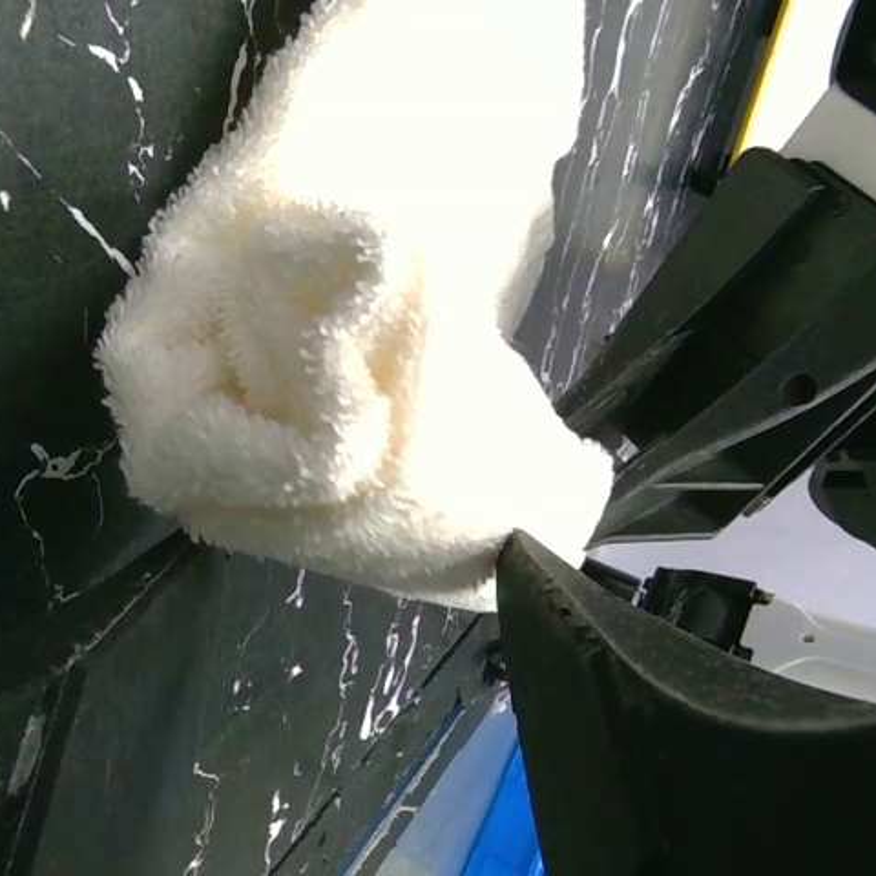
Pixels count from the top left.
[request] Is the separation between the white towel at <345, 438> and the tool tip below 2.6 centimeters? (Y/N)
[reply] N
